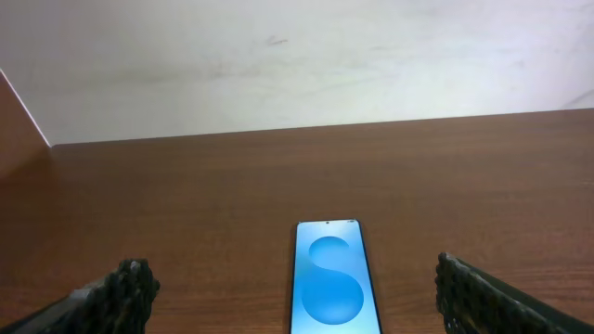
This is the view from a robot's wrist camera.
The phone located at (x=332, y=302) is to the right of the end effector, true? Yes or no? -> yes
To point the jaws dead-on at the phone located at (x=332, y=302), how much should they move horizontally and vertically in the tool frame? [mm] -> It's 32 mm to the right and 153 mm down in the gripper's frame.
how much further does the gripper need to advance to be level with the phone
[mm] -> The phone is 116 mm ahead.
